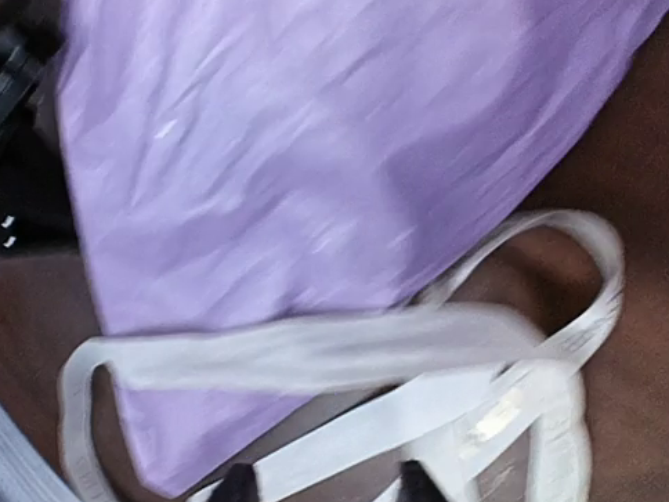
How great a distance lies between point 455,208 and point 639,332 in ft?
0.305

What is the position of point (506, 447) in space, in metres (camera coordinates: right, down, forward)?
(0.071, 0.081, 0.173)

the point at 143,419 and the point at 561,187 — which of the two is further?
the point at 143,419

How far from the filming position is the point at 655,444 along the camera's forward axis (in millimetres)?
148

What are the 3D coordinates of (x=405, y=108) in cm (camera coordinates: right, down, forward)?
(1.8, -3.5, 11.0)

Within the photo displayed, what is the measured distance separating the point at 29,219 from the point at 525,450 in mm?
242

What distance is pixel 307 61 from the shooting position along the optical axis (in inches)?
4.29

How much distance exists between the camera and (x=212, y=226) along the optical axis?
0.463ft

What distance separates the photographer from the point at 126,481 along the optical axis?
0.280m

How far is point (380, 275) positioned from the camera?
0.458 feet

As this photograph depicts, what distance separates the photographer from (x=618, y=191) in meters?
0.147

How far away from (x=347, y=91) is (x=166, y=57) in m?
0.053

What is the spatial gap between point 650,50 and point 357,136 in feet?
0.393

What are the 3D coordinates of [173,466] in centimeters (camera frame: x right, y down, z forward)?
(-8.0, 10.9, 21.0)

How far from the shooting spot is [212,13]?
11.0 cm

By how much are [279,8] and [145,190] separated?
71 millimetres

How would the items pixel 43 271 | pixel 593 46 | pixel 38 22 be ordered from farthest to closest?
pixel 43 271
pixel 38 22
pixel 593 46

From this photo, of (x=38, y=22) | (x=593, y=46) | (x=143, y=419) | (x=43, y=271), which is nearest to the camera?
(x=593, y=46)

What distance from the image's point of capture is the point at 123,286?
168mm

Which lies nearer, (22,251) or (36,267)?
(22,251)

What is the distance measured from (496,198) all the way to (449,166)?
0.073 feet

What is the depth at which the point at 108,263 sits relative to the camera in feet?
0.533

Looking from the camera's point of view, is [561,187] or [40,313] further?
[40,313]
